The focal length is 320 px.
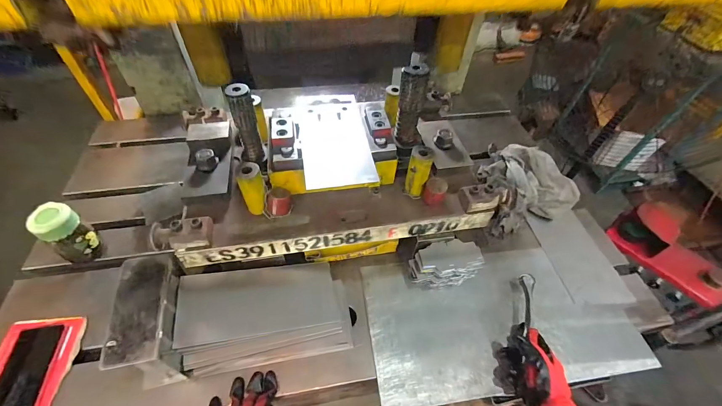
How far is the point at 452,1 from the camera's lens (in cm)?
18.8

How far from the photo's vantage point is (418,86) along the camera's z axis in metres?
0.556

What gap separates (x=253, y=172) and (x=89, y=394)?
451 mm

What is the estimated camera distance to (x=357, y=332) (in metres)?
0.589

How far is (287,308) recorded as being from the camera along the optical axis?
23.91 inches

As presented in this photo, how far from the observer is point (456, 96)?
1147 millimetres

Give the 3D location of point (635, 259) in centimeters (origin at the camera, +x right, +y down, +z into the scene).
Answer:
(90.8, 18.8, 106.0)

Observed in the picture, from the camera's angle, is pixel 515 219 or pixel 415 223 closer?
pixel 415 223

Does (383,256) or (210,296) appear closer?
(210,296)

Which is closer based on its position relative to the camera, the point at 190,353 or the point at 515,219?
the point at 190,353

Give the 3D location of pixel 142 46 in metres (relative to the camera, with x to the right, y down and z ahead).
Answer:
(-0.584, -0.417, 0.857)

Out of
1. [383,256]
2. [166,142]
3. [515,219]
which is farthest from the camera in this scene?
[166,142]

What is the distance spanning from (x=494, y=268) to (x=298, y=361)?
1.414 feet

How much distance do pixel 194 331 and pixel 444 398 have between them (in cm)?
42.5

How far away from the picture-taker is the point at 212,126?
0.665m

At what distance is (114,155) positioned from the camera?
0.843m

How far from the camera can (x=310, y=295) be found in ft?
2.013

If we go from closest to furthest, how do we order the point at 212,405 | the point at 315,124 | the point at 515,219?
1. the point at 212,405
2. the point at 315,124
3. the point at 515,219

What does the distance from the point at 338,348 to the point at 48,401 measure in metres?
0.455

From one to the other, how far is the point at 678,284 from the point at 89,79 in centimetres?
194.5

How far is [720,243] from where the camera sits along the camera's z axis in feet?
6.180

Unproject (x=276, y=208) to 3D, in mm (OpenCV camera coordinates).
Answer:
(-150, 10, 568)

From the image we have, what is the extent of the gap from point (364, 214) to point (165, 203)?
0.487 meters
